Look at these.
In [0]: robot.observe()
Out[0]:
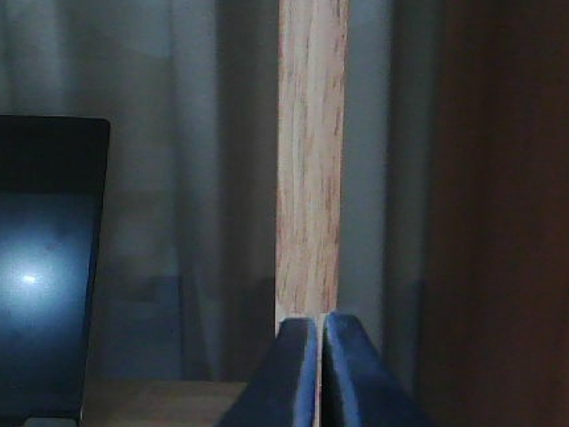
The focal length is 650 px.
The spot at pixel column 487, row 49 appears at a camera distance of 49.3 cm.
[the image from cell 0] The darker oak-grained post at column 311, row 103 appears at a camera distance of 18.1 cm.
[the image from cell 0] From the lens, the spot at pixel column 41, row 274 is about 48.0 cm away.
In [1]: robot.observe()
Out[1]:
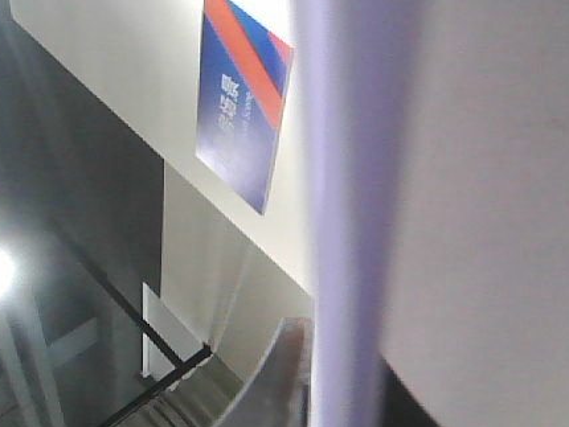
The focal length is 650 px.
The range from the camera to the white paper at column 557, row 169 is 29.8 cm.
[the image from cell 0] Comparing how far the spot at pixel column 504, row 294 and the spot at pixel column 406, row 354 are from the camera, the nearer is the spot at pixel column 504, row 294.
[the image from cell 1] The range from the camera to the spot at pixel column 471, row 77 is 29.3 cm.
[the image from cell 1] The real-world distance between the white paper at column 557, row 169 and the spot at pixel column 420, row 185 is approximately 6.8 cm.
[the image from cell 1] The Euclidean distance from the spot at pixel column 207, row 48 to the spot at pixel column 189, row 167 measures 43.5 cm.
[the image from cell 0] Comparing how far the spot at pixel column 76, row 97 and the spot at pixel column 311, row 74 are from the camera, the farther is the spot at pixel column 76, row 97.
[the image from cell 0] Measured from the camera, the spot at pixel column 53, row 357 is 46.8 cm away.
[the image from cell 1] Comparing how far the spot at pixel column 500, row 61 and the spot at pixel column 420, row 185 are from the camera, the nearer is the spot at pixel column 500, row 61.
